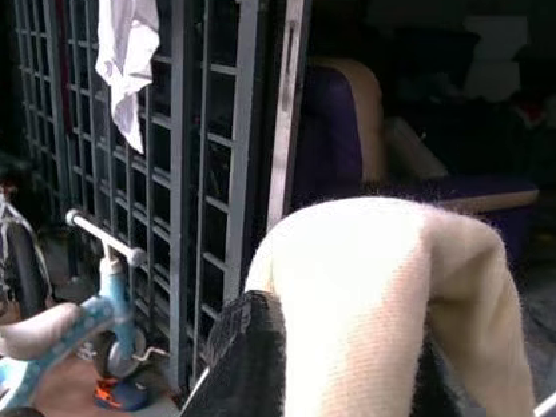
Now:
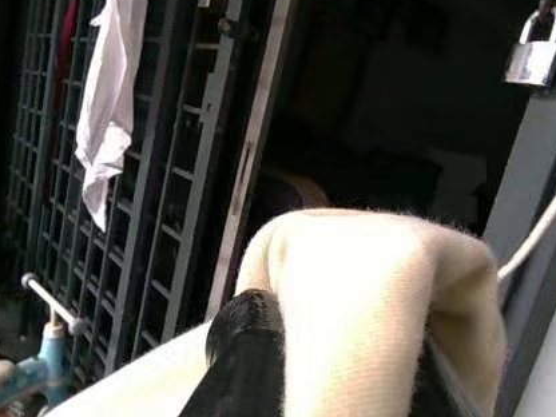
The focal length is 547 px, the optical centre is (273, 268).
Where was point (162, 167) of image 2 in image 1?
[197, 67]
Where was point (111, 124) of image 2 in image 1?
[135, 24]
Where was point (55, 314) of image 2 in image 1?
[109, 248]
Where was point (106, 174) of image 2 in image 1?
[134, 87]
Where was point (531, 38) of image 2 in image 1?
out of view
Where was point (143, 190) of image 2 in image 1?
[181, 97]
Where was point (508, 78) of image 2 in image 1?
out of view
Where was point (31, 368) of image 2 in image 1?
[95, 307]
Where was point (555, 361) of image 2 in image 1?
out of view
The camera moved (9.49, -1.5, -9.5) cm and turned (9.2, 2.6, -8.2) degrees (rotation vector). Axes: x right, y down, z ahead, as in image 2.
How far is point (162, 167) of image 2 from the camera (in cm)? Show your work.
Same point in image 1: (197, 67)
Lens distortion: small
Corrected for the turn = (197, 67) rotated by (-9.2, -2.6, 8.2) degrees = (198, 151)
Disparity in x = 198 - 162 = 36 px
Pixels from centre = 198 - 273 = -75 px
Depth = (focal length * move right - pixels from centre * move ahead) / disparity = (547 * 9.49 - (-75) * (-9.5)) / 36 = (5191.03 - 712.5) / 36 = 4478.53 / 36 = 124.4 cm
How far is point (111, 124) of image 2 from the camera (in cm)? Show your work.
Same point in image 1: (135, 24)
Lens distortion: small
Corrected for the turn = (135, 24) rotated by (-9.2, -2.6, 8.2) degrees = (146, 103)
Disparity in x = 146 - 111 = 35 px
Pixels from centre = 146 - 273 = -127 px
Depth = (focal length * move right - pixels from centre * move ahead) / disparity = (547 * 9.49 - (-127) * (-9.5)) / 35 = (5191.03 - 1206.5) / 35 = 3984.53 / 35 = 113.8 cm
